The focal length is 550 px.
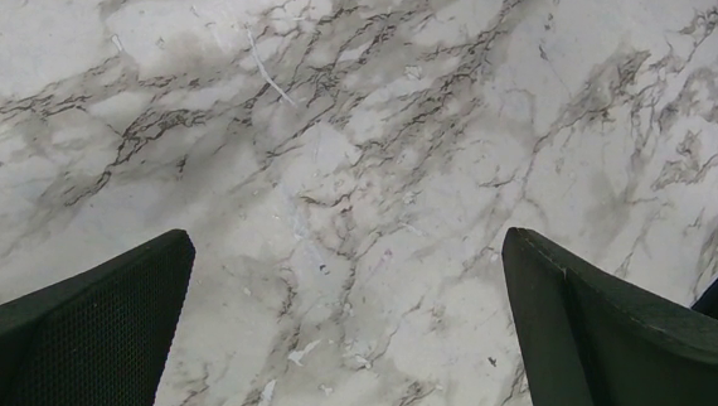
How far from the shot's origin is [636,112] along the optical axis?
0.386m

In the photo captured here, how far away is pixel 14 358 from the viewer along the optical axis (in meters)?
0.079

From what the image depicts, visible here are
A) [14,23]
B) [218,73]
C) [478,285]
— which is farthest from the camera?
[478,285]

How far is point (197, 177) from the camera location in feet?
0.808

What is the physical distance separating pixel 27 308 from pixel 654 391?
98 millimetres

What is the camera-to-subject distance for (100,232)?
0.231 metres

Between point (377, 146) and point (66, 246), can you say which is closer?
point (66, 246)

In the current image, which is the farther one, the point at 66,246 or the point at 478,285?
the point at 478,285

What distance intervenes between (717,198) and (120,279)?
18.99 inches

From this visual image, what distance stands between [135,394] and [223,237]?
14.0cm

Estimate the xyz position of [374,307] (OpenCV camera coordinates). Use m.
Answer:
(0.009, 0.056, 0.298)

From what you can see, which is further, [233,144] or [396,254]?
[396,254]

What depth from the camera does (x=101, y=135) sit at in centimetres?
22.7

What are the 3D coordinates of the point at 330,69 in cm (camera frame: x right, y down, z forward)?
(-1.4, -6.7, 27.1)

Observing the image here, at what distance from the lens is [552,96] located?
1.132 ft

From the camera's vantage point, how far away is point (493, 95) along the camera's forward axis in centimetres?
32.1

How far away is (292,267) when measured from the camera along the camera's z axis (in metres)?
0.273

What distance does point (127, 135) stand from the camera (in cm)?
23.1

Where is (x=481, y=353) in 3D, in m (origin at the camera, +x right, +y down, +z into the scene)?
(0.075, 0.092, 0.337)

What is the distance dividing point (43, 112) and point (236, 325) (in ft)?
0.406

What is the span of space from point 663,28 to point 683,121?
0.245ft

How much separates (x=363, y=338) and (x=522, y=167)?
0.143m

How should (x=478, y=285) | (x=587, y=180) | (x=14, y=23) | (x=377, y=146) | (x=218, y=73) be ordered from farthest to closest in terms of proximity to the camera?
1. (x=587, y=180)
2. (x=478, y=285)
3. (x=377, y=146)
4. (x=218, y=73)
5. (x=14, y=23)
